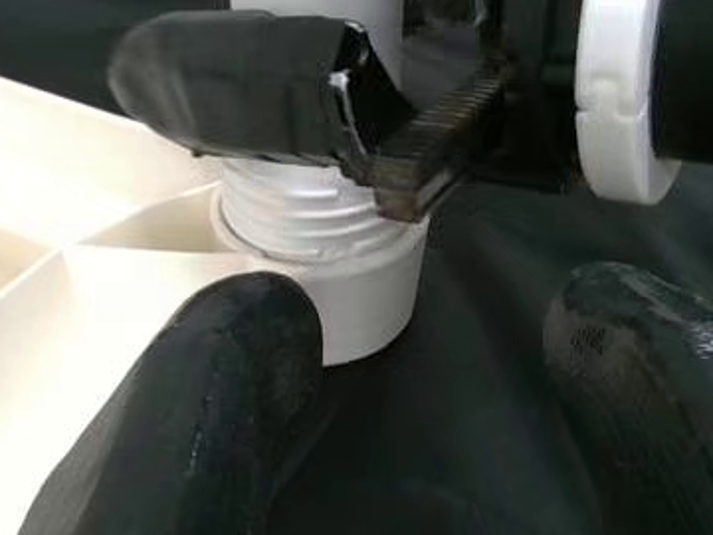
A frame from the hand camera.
(1) Is point 199,214 nearer the camera than point 48,325 is?
A: Yes
B: No
Solution: B: No
(2) Estimate how far from the lens point 355,274 is.
A: 6.0 cm
B: 8.8 cm
C: 12.9 cm
D: 18.9 cm
Solution: D: 18.9 cm
(3) Please identify which of point 581,369 and point 206,226 is nearest the camera.
A: point 581,369
B: point 206,226
Solution: A: point 581,369
(4) What's the range from the camera to point 242,331?
A: 17.8 cm
B: 38.8 cm
C: 3.8 cm
D: 8.2 cm
Solution: D: 8.2 cm
(5) Does point 698,405 fall at a range of less than 13 cm from the camera?
A: Yes
B: No
Solution: A: Yes
(6) Point 242,331 and point 199,214: distance?
A: 13.1 cm
B: 7.0 cm
Solution: A: 13.1 cm
